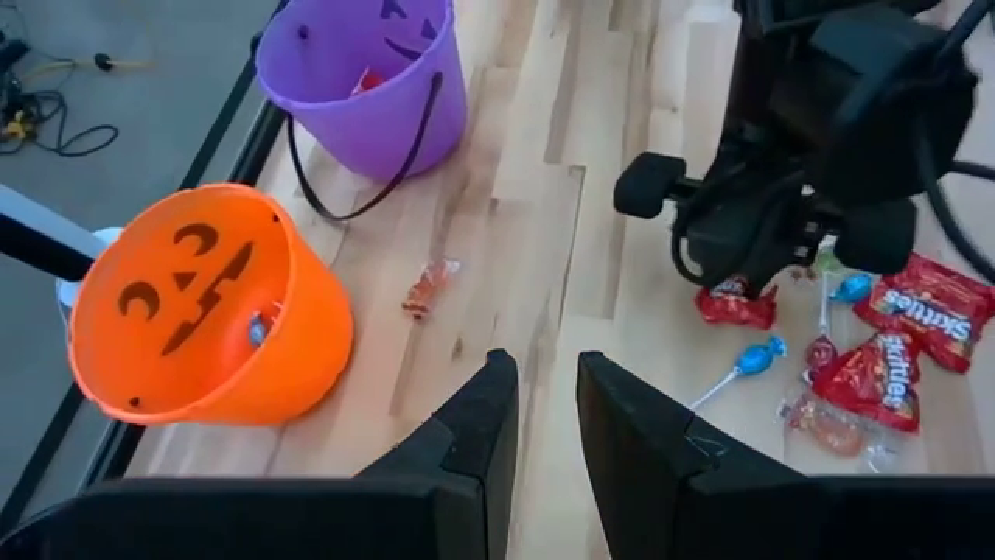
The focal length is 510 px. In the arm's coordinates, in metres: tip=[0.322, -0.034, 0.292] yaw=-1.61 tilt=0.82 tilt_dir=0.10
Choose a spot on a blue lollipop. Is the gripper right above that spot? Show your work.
Blue lollipop: at (754, 360)
Spot straight below the gripper: (576, 489)
Offset right in the image ≈ 0.140 m
Offset up in the image ≈ 0.089 m
Image right, in the arm's axes = (cos(yaw), sin(yaw)) = (cos(-1.61), sin(-1.61)) = (-0.039, -0.999)
Image up, in the arm's axes = (-sin(yaw), cos(yaw)) = (0.999, -0.039)
Move = offset right * image right + offset up * image up = 0.140 * (-0.039, -0.999) + 0.089 * (0.999, -0.039) = (0.083, -0.143) m
New position = tip + move = (0.322, -0.034) + (0.083, -0.143) = (0.405, -0.177) m
Distance to move = sqrt(0.083^2 + (-0.143)^2) = 0.165 m
Lined up (within 0.02 m)? 0.165 >= 0.02, so no
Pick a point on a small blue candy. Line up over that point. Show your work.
Small blue candy: at (851, 293)
Spot straight below the gripper: (576, 489)
Offset right in the image ≈ 0.220 m
Offset up in the image ≈ 0.137 m
Image right, in the arm's axes = (cos(yaw), sin(yaw)) = (cos(-1.61), sin(-1.61)) = (-0.039, -0.999)
Image up, in the arm's axes = (-sin(yaw), cos(yaw)) = (0.999, -0.039)
Move = offset right * image right + offset up * image up = 0.220 * (-0.039, -0.999) + 0.137 * (0.999, -0.039) = (0.128, -0.225) m
New position = tip + move = (0.322, -0.034) + (0.128, -0.225) = (0.450, -0.259) m
Distance to move = sqrt(0.128^2 + (-0.225)^2) = 0.259 m
Already lined up (within 0.02 m)? 0.259 >= 0.02, so no
